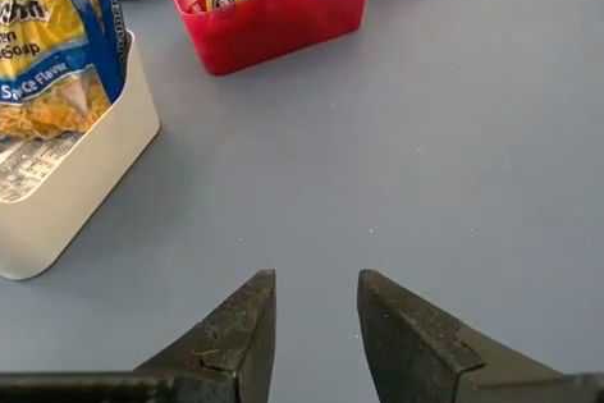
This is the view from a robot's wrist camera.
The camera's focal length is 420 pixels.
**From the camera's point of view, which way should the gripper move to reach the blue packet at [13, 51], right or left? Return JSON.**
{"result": "left"}

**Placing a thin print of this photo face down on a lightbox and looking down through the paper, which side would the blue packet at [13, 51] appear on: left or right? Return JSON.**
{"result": "right"}

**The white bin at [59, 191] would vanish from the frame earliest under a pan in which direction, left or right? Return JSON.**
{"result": "right"}

